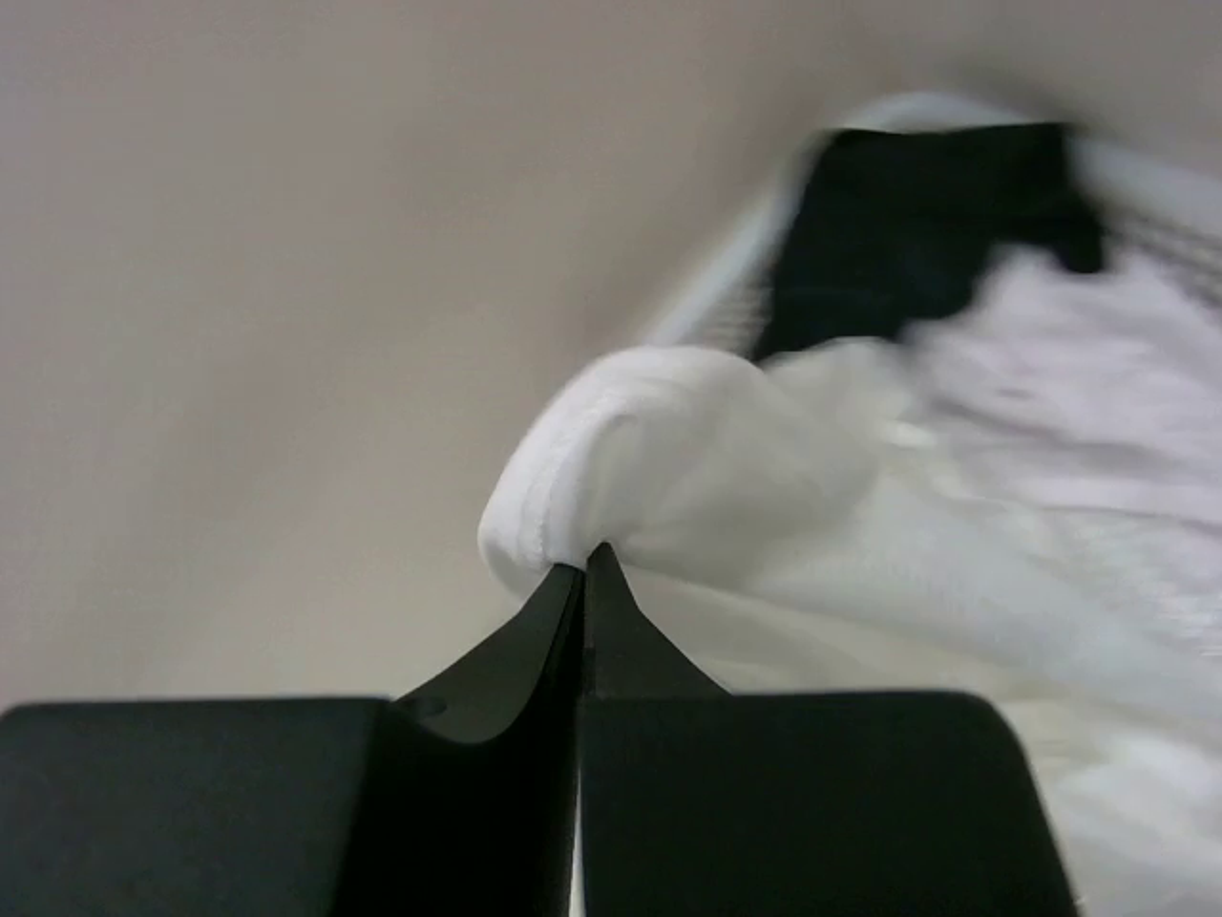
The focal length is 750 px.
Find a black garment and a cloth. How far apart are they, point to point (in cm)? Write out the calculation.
Black garment: pixel (902, 218), depth: about 33.7 cm
Cloth: pixel (1072, 390), depth: about 32.5 cm
Gap in the image plane: about 10.5 cm
Depth gap = 33.7 - 32.5 = 1.2 cm
Straight-line distance = sqrt(gap in the image plane^2 + depth gap^2) = sqrt(10.5^2 + 1.2^2) = 10.6 cm
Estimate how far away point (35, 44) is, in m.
0.266
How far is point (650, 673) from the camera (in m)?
0.086
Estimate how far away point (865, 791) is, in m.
0.031
